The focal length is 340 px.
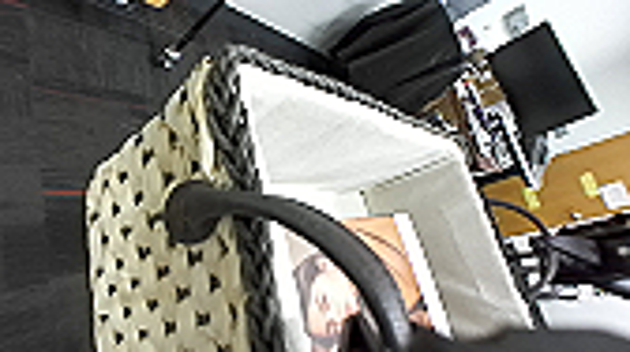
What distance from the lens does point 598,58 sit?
3.365 metres

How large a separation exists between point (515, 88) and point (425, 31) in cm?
79.6

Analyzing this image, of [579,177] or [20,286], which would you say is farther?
[579,177]

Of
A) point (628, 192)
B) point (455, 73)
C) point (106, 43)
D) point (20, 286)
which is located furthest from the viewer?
point (628, 192)

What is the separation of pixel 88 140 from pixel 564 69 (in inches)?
85.84

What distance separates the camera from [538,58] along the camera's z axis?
1838 millimetres

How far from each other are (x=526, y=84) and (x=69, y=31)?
84.58 inches

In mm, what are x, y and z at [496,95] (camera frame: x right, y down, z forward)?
(1228, -594, 2210)

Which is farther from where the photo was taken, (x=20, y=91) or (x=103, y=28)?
(x=103, y=28)

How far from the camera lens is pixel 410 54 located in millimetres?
1529

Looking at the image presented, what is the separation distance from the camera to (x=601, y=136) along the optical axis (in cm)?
357.5

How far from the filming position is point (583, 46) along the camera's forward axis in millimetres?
3028

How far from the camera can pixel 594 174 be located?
395.3 centimetres

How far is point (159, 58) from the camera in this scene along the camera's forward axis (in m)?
1.269

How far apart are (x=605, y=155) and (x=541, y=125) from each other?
3021mm

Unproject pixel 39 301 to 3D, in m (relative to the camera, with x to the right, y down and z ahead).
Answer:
(-0.659, 0.283, 0.811)

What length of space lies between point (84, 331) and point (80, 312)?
0.158ft

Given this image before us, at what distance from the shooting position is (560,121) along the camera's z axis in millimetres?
1752

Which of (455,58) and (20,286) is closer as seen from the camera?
(20,286)

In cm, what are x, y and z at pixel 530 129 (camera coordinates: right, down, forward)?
(121.9, -31.2, 185.5)

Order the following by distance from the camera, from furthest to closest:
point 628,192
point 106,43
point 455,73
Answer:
point 628,192, point 455,73, point 106,43

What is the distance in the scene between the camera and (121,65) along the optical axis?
1.193 m

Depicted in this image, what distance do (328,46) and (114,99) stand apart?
1388 mm
